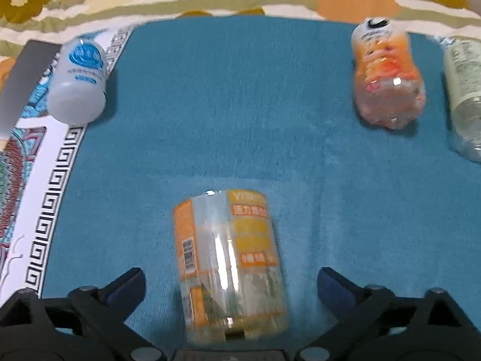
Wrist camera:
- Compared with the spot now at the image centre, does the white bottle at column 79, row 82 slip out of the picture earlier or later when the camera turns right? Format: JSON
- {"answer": "earlier"}
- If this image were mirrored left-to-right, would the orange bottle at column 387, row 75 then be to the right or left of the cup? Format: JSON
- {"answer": "left"}
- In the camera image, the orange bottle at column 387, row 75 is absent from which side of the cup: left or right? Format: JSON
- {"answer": "left"}
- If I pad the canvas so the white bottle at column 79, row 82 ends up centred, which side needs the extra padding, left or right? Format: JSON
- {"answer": "left"}
